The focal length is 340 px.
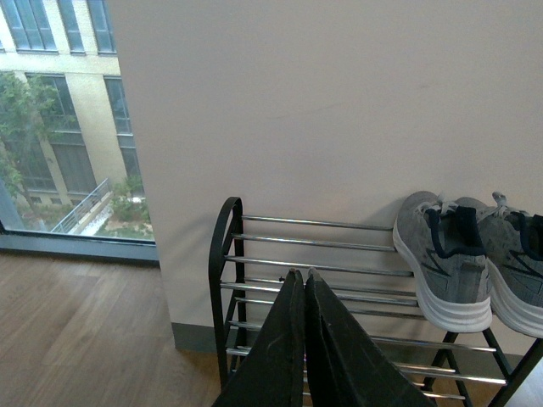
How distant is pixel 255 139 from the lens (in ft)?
1.82

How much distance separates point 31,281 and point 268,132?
1086 mm

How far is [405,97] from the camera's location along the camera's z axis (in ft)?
1.63

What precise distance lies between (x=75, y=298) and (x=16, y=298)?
18.9cm

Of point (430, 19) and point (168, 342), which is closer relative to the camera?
point (430, 19)

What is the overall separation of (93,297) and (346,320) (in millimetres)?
1217

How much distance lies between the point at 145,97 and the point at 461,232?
49.7 centimetres

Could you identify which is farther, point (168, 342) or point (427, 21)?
point (168, 342)

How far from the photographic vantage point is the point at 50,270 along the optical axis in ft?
3.95

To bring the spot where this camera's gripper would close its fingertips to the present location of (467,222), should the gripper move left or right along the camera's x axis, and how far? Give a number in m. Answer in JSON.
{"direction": "right", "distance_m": 0.233}

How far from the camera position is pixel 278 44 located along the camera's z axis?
0.48 m

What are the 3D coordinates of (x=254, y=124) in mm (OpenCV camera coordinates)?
(-27, -134, 542)

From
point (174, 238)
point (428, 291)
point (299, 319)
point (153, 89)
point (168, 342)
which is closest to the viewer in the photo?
point (299, 319)

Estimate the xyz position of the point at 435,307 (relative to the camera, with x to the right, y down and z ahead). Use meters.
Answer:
(0.193, 0.117, 0.395)

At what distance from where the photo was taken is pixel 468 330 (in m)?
0.38

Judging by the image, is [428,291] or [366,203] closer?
[428,291]

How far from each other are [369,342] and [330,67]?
1.574ft

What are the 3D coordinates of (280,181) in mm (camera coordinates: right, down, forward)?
(17, -45, 586)

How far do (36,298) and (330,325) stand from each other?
1.31 meters

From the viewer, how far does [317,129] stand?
53.5cm

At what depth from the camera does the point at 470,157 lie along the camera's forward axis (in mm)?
533

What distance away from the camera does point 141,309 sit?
105.7 cm

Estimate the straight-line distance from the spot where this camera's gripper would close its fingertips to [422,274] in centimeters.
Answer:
37.3

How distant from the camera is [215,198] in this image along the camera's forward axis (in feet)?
2.03

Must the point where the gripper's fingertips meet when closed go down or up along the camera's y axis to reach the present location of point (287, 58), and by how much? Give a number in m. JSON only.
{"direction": "up", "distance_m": 0.237}

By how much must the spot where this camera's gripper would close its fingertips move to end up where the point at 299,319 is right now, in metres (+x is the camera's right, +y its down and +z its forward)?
(-0.002, 0.004, -0.025)

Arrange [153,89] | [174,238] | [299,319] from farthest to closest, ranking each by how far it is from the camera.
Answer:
[174,238]
[153,89]
[299,319]
